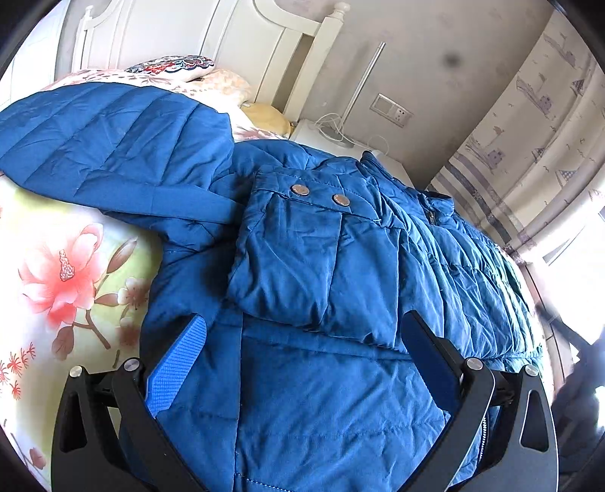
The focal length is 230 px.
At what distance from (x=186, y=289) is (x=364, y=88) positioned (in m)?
0.976

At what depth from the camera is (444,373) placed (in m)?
0.065

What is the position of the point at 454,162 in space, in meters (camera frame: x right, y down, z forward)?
(0.565, -0.329, 0.699)

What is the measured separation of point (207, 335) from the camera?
104mm

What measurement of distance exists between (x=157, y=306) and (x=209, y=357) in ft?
0.118

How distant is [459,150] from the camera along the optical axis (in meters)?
0.687

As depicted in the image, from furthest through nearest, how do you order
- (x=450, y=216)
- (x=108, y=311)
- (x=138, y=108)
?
(x=450, y=216) → (x=138, y=108) → (x=108, y=311)

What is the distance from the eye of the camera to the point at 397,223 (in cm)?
16.2

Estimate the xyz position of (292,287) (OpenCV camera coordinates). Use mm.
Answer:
(-5, 17, 106)

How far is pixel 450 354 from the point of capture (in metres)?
0.069

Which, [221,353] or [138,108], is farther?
[138,108]

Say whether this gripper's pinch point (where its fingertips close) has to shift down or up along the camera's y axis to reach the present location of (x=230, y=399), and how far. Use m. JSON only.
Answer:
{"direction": "down", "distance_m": 0.033}

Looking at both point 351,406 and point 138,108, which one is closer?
point 351,406

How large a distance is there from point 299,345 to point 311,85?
0.924 metres

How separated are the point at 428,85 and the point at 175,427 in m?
1.134

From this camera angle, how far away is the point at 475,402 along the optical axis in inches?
1.74

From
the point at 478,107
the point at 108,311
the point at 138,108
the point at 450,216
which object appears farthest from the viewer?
the point at 478,107

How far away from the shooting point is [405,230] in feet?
0.527

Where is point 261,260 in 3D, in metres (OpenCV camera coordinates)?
(-0.020, 0.005, 0.107)

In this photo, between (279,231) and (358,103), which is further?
(358,103)

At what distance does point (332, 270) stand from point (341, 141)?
0.826 metres

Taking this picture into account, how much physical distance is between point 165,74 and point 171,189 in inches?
25.60

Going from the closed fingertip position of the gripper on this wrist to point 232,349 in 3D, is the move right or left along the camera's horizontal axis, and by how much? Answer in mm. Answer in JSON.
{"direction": "left", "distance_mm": 35}

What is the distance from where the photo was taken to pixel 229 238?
13.5 centimetres

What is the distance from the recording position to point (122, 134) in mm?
121

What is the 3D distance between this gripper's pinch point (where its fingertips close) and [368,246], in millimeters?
53

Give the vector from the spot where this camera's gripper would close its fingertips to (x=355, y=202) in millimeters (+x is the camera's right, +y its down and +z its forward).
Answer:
(34, -66, 19)
